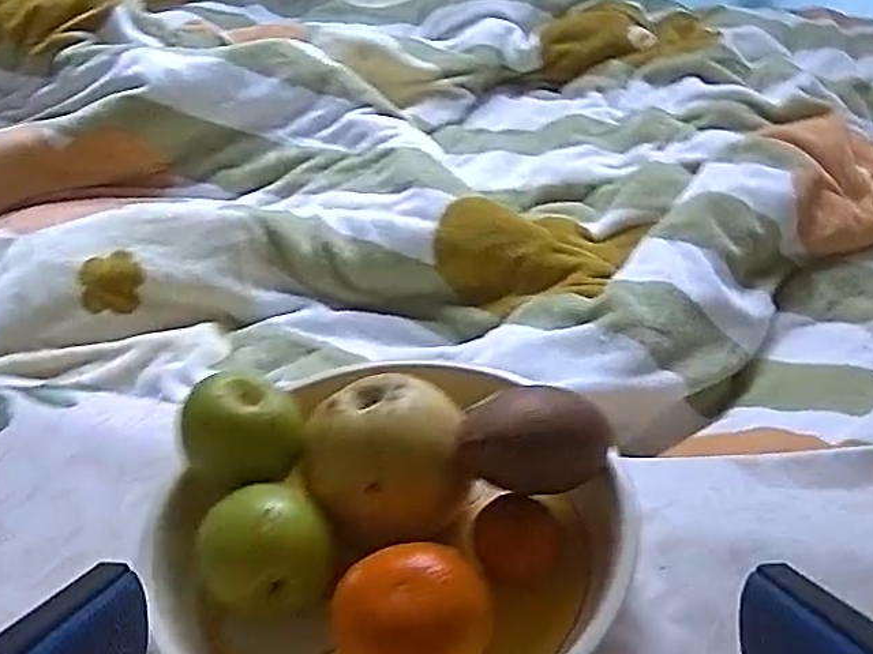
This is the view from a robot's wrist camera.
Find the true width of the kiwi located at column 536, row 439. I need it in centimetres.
Probably around 4.0 cm.
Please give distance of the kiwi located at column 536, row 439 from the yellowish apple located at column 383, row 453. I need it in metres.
Estimated: 0.056 m.
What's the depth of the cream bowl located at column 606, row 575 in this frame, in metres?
It's roughly 0.355 m from the lens.
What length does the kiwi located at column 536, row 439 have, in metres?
Roughly 0.058 m at its longest.
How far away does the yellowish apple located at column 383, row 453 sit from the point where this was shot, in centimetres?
That's 37.3 cm.
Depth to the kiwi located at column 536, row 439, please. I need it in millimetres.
Close to 364 mm.
